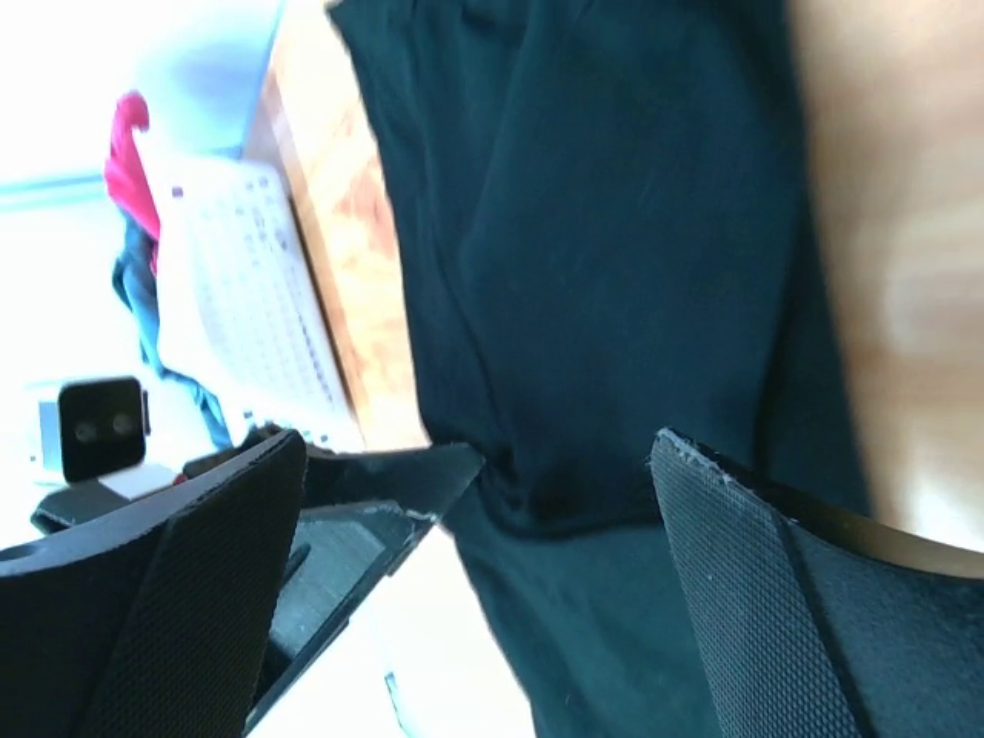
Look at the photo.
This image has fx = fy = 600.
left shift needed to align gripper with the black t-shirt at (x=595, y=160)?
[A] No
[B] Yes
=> A
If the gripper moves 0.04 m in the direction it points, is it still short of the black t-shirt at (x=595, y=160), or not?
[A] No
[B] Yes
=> B
